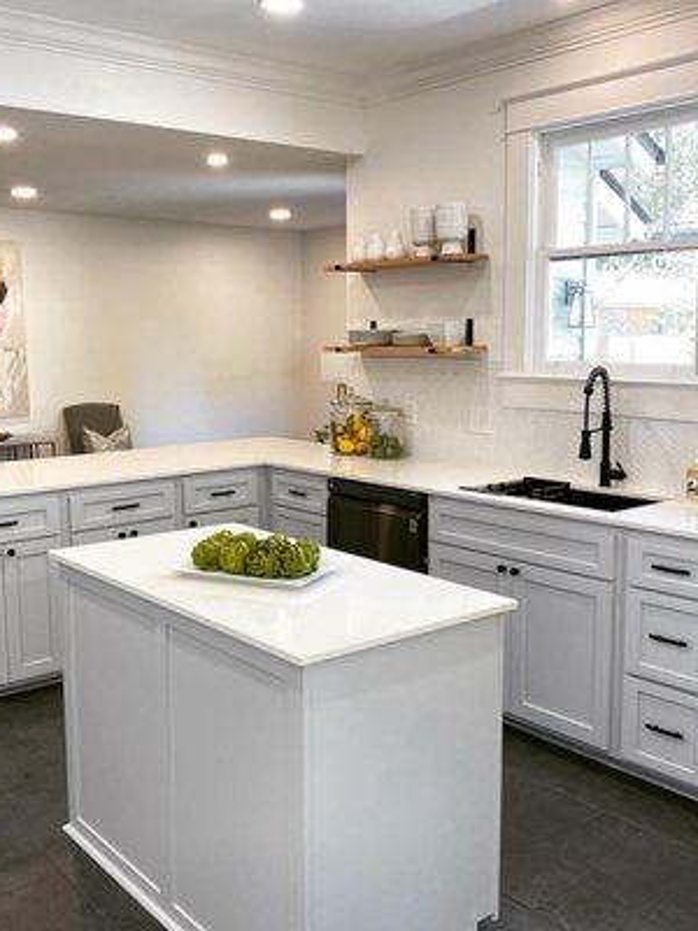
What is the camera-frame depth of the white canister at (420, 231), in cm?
437.9
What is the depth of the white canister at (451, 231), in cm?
425.0
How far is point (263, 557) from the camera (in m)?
2.357
